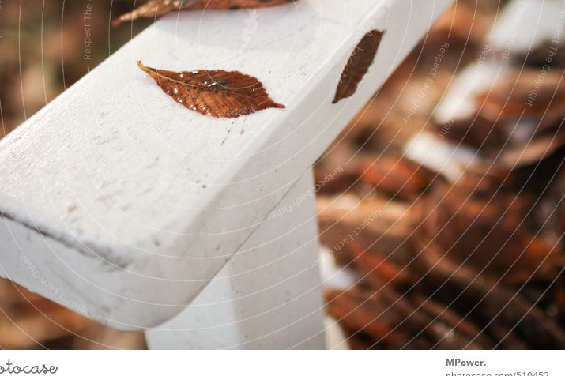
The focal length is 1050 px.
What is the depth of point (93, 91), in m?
0.333
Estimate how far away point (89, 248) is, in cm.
28.8
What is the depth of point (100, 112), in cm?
32.5
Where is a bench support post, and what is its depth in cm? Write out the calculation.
Position in the image: (260, 288)
Endpoints: (203, 348), (315, 217)
Apparent span = sqrt((315 - 203)**2 + (348 - 217)**2) = 172 px
Real span ~ 6.1 cm
Distance from the camera = focal length * real span / apparent span = 1050 * 6.1 / 172 = 37.2 cm
